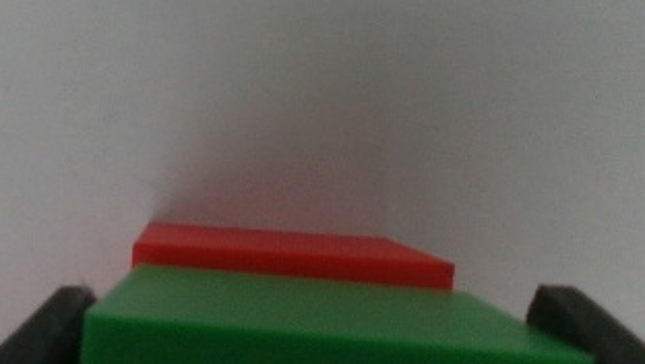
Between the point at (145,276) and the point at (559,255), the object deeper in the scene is the point at (559,255).
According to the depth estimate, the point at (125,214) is 7.5 in from the camera.
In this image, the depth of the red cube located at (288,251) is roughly 7.2 in.
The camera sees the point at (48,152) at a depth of 7.4 in.
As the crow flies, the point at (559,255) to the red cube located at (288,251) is 2.4 in.
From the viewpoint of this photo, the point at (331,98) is 7.7 in away.
